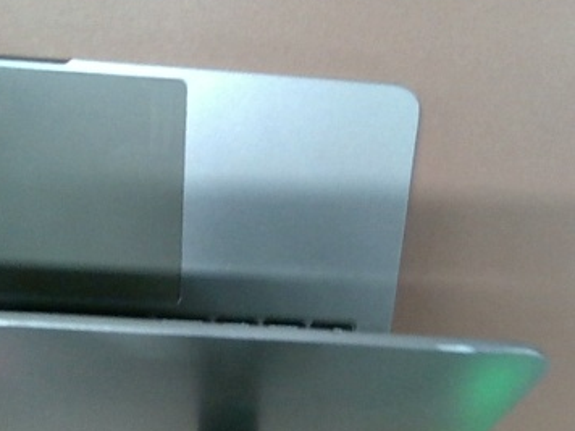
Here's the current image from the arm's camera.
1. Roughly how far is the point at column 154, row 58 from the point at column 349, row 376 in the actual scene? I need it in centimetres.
14.7 centimetres
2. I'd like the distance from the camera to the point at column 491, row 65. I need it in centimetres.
23.9 centimetres
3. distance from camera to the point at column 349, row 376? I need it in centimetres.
13.0 centimetres
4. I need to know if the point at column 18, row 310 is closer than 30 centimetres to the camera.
Yes
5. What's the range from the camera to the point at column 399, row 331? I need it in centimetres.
25.7 centimetres
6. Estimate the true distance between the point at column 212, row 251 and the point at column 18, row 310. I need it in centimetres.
7.9 centimetres
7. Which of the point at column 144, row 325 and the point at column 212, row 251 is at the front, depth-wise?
The point at column 144, row 325
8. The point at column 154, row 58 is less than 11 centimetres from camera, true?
No
